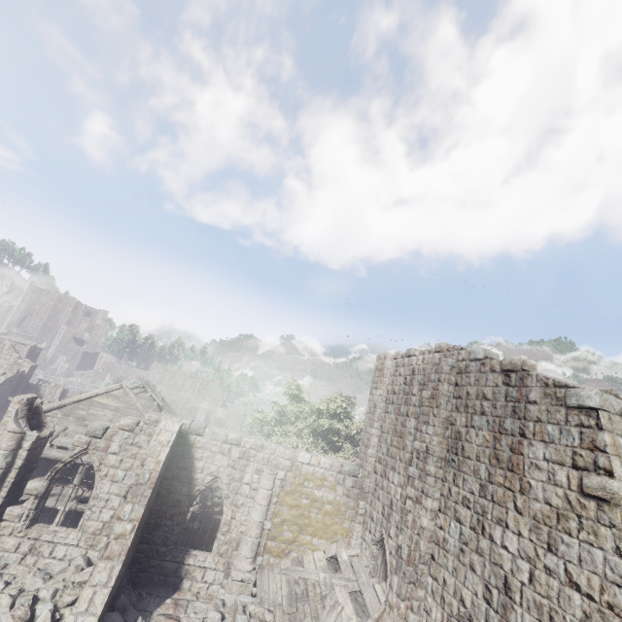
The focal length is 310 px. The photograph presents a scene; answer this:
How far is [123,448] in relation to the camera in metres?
13.0

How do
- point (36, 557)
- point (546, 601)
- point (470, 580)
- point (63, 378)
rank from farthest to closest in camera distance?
point (63, 378)
point (36, 557)
point (470, 580)
point (546, 601)

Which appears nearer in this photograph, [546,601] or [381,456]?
[546,601]

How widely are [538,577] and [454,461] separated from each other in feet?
11.9

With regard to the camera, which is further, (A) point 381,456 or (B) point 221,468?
(A) point 381,456

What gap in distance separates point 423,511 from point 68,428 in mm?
20593

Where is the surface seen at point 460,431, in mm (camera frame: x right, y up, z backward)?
(5194, -4213, -10828)

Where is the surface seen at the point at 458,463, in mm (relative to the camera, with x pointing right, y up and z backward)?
(4953, -5116, -10461)

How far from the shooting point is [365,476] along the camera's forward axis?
1522 centimetres

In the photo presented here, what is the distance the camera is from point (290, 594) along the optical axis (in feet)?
38.5

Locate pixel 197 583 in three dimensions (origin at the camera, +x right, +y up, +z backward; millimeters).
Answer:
(-4605, -11087, -12648)

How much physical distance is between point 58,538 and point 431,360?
1634 centimetres

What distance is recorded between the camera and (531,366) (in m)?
9.59

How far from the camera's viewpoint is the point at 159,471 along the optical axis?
11062 millimetres

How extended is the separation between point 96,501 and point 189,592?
5184 mm

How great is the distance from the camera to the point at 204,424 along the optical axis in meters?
14.3

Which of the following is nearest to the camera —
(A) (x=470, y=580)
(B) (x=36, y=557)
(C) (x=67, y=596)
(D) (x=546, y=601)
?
(D) (x=546, y=601)

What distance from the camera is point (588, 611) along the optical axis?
6207 mm

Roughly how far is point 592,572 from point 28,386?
43628 mm

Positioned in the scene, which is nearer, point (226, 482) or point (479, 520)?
point (479, 520)

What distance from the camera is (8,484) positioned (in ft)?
37.8

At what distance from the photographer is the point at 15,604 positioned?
941cm

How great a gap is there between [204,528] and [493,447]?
21.7 m
